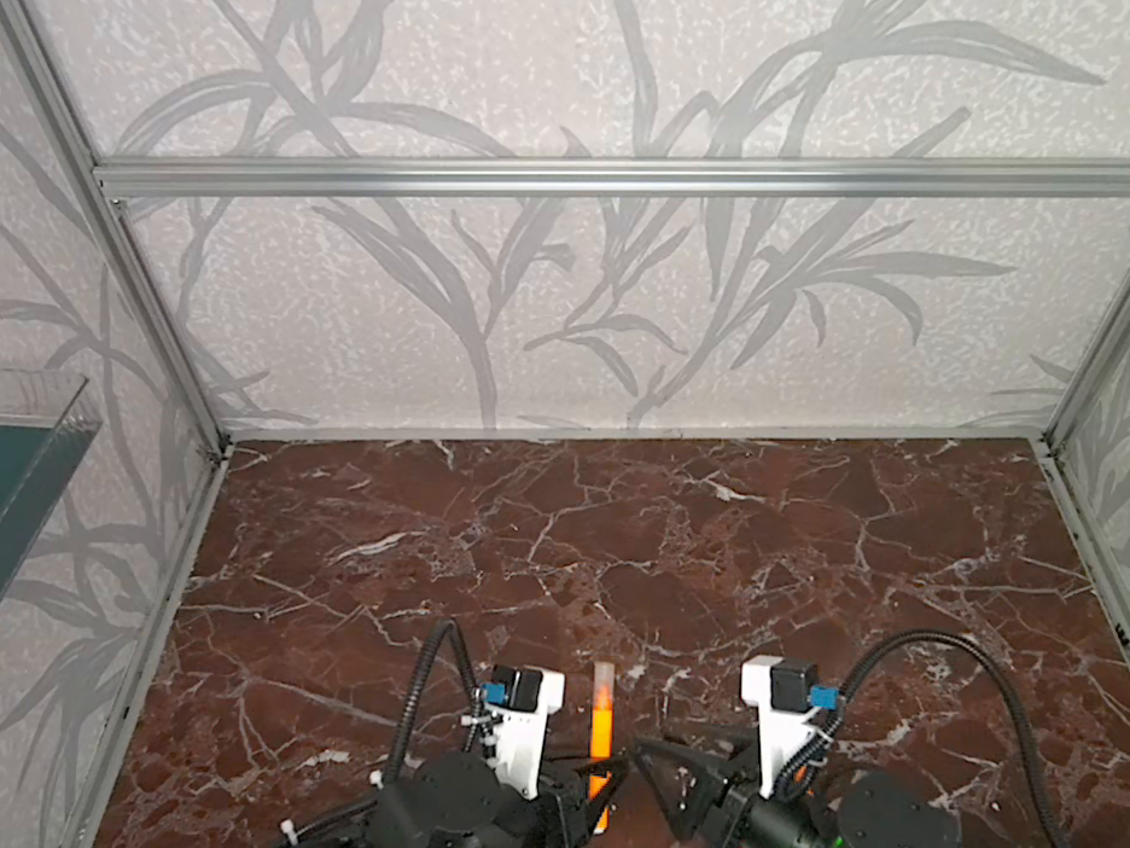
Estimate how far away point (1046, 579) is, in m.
1.090
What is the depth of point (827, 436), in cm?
125.2
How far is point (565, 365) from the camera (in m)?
1.193
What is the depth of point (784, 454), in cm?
122.2
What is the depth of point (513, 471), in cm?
119.7
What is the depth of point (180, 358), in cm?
113.7
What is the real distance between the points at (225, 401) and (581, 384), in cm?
49.3
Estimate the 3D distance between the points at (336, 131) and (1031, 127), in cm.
74.4
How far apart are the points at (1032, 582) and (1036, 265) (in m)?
0.388
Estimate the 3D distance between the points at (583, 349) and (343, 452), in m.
0.364
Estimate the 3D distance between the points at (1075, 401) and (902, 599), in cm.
40.9
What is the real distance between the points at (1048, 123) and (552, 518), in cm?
71.5
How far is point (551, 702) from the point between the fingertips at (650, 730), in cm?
8.6
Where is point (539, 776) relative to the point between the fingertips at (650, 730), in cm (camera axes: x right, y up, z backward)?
-8.3, -2.1, 4.8
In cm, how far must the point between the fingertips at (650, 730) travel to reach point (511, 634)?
37.7
